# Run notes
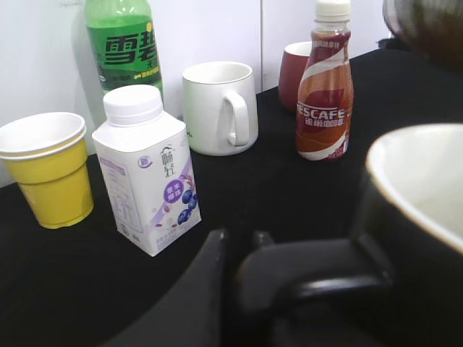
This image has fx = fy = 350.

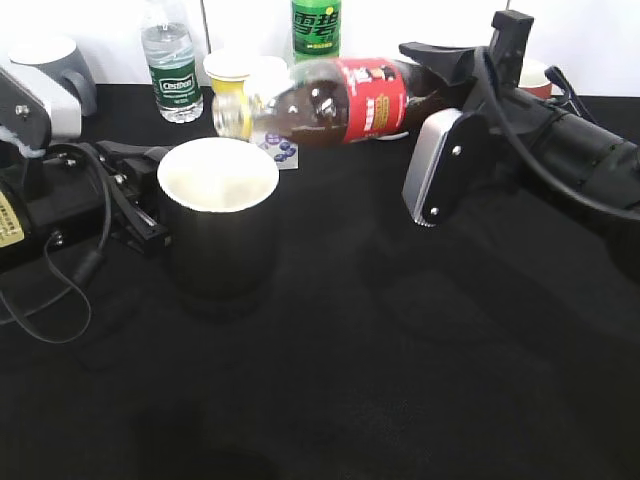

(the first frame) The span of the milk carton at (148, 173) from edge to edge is 6.8 centimeters.
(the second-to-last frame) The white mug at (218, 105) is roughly 8.7 centimeters across.
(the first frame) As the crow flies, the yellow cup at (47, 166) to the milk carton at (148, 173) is 9.1 centimeters.
